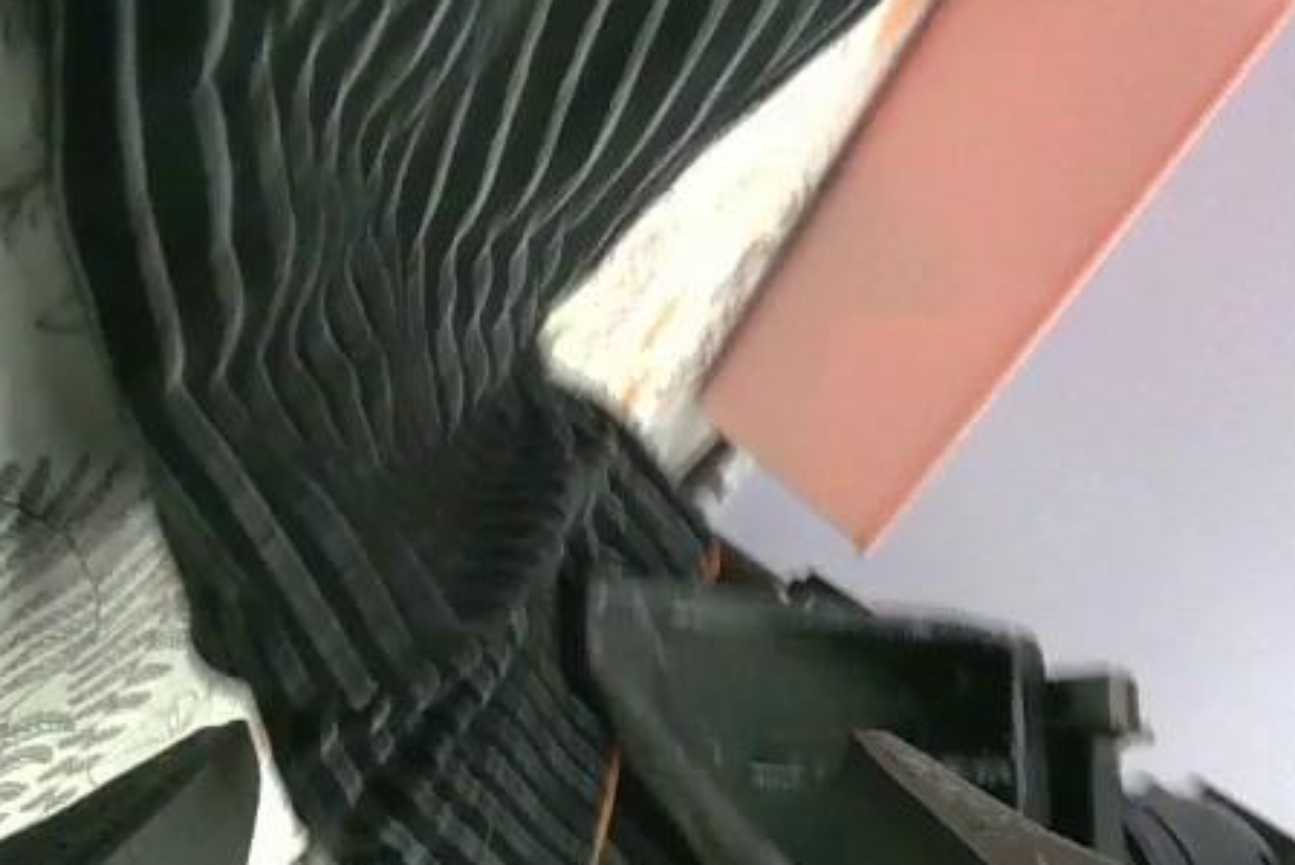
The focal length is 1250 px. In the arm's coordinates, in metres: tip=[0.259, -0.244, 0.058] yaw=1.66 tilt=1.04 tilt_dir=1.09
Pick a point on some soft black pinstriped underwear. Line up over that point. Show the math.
Soft black pinstriped underwear: at (394, 79)
Spot straight below the gripper: (515, 736)
Error right in the image ≈ 0.037 m (measured parallel to the ground, though from here the point appears left of the landing spot)
Error up in the image ≈ 0.053 m
Image right, in the arm's axes = (cos(yaw), sin(yaw)) = (cos(1.66), sin(1.66)) = (-0.089, 0.996)
Image up, in the arm's axes = (-sin(yaw), cos(yaw)) = (-0.996, -0.089)
Move = error right × image right + error up × image up = 0.037 × (-0.089, 0.996) + 0.053 × (-0.996, -0.089) = (-0.056, 0.032) m
Target = tip + move = (0.259, -0.244) + (-0.056, 0.032) = (0.203, -0.212) m
Distance to move = √((-0.056)² + 0.032²) = 0.064 m
Lined up already (within 0.02 m)? 0.064 ≥ 0.02, so no
